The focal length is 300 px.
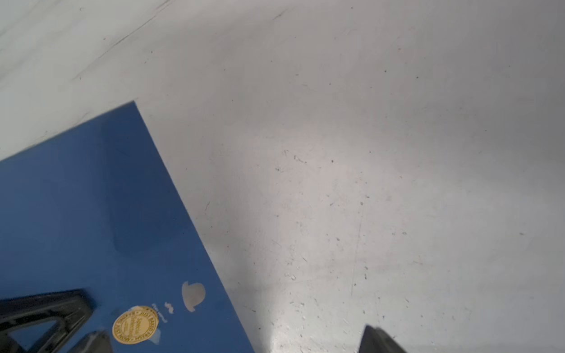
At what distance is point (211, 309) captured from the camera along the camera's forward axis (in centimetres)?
18.6

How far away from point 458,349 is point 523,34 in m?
0.18

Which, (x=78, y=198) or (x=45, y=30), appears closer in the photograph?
(x=78, y=198)

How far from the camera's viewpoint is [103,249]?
5.64 inches

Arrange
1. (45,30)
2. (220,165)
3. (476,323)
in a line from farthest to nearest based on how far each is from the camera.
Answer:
(45,30), (220,165), (476,323)

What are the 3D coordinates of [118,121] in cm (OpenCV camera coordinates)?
(-7.5, -2.3, 12.8)

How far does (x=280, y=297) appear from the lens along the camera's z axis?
9.50 inches

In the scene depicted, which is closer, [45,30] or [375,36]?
[375,36]

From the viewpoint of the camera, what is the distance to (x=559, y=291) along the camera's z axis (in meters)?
0.20

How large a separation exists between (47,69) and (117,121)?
12.93 inches

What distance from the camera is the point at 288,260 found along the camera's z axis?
24.1cm

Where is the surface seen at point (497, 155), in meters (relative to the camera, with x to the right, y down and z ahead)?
(0.129, -0.012, 0.210)

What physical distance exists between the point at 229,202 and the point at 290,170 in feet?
0.19

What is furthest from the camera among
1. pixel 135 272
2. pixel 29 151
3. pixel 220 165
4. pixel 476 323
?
pixel 220 165

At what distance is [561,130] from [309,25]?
17.0cm

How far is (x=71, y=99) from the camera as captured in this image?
0.33 meters

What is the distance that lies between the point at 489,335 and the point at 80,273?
239 mm

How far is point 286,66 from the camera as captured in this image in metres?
0.25

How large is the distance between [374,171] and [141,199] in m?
0.16

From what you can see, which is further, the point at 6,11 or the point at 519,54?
the point at 6,11

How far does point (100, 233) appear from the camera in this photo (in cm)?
14.0

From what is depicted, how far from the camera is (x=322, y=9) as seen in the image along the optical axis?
248mm

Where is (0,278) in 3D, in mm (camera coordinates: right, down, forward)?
(-137, 47, 127)
